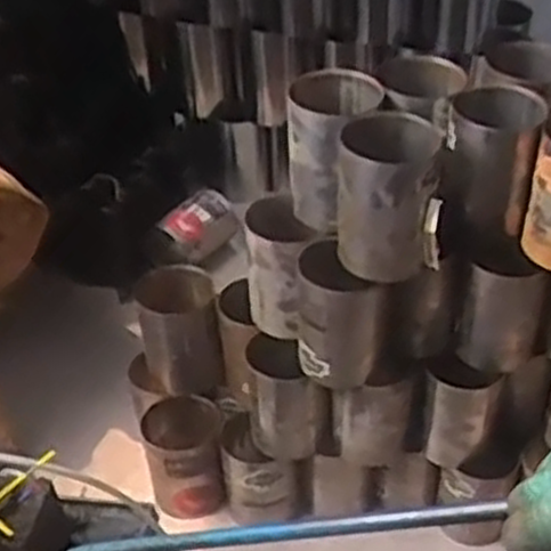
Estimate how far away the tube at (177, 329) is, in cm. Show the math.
Endpoints: (170, 265), (184, 394)
Actual span ~ 15.7 cm
Span in pixels = sqrt((184 - 170)**2 + (394 - 265)**2) = 130 px
Focal length ~ 900 px
Depth = focal length * actual span / span in pixels = 900 * 15.7 / 130 = 108.7 cm
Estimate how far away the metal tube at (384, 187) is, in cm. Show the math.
Endpoints: (391, 111), (383, 283)
Actual span ~ 16.5 cm
Span in pixels = sqrt((391 - 383)**2 + (283 - 111)**2) = 172 px
Depth = focal length * actual span / span in pixels = 900 * 16.5 / 172 = 86.3 cm
